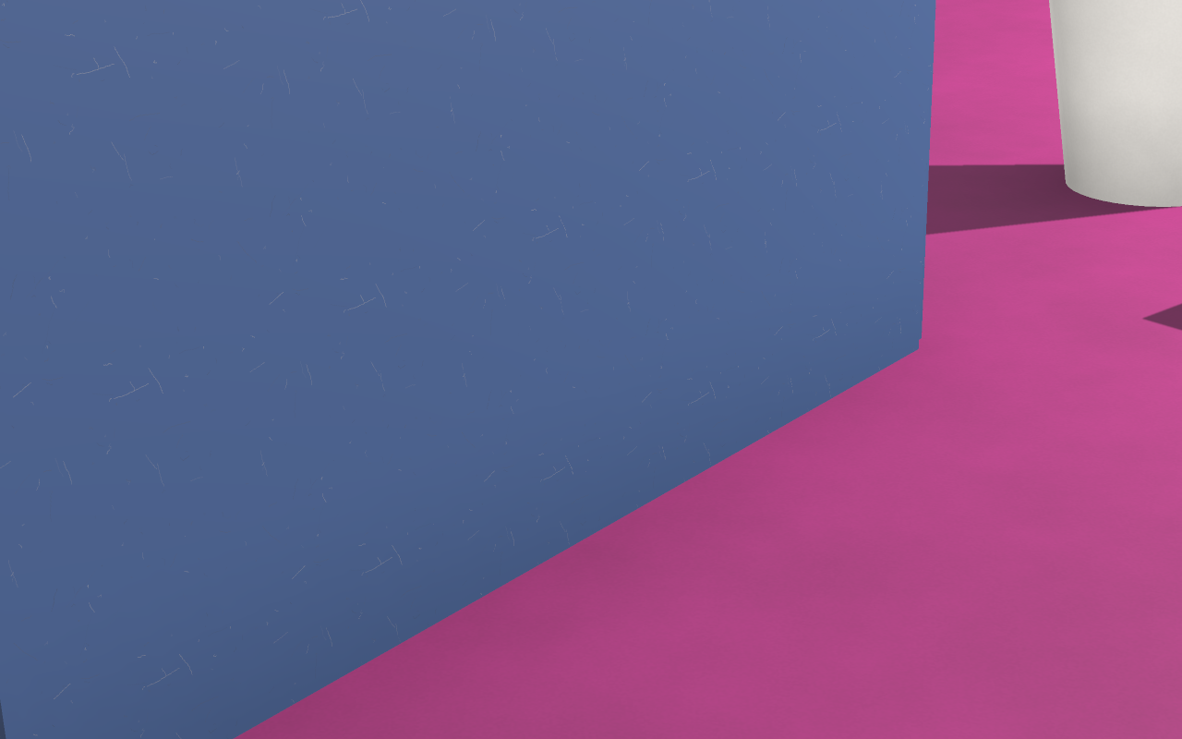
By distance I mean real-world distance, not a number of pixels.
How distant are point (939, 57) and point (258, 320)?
22.99 inches

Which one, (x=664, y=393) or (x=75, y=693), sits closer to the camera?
(x=75, y=693)

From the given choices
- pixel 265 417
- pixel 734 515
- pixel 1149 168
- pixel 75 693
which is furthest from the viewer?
pixel 1149 168

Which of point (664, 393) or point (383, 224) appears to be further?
point (664, 393)

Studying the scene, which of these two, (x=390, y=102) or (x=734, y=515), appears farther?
(x=734, y=515)

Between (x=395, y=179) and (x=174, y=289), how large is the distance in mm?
52

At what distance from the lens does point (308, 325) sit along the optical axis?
1.121 feet

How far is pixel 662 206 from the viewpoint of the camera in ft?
1.37

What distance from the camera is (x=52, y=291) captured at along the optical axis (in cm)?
29.7

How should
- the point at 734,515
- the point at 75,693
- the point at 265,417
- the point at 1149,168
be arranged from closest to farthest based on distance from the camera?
the point at 75,693 → the point at 265,417 → the point at 734,515 → the point at 1149,168

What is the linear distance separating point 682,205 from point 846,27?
0.233 feet

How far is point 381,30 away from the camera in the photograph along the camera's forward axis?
0.34 metres

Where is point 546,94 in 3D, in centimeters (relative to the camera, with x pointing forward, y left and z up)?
(37.9, 0.9, 5.3)

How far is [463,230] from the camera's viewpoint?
0.37 metres

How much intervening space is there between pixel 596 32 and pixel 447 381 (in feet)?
0.25

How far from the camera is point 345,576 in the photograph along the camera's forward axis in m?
0.36

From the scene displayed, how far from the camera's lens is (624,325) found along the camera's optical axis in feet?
1.36

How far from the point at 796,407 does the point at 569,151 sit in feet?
0.39

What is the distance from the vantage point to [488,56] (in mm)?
364

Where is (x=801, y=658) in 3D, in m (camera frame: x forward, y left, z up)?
(0.371, -0.040, -0.054)

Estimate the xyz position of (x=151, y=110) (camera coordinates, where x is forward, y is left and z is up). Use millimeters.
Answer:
(305, 68, 40)

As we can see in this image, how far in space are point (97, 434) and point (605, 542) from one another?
13.8cm

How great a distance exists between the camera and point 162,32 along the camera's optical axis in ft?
0.99
